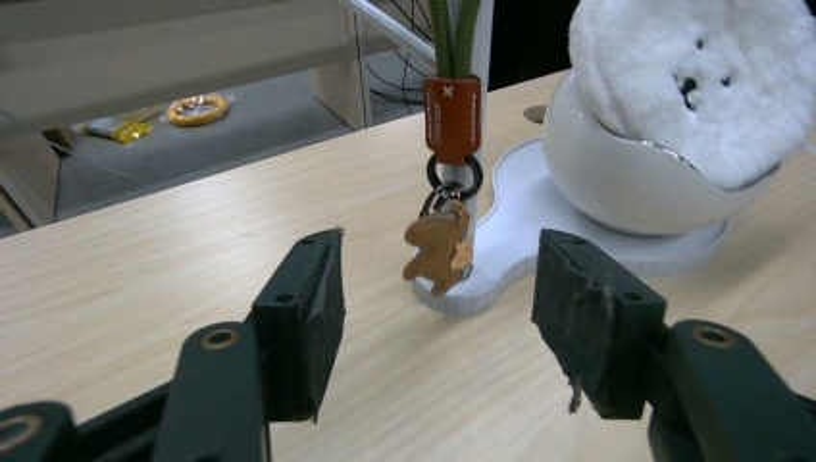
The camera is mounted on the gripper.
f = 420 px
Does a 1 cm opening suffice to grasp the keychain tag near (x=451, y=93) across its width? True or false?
False

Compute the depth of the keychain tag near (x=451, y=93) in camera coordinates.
About 174 mm

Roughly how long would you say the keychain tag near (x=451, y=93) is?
About 39 mm

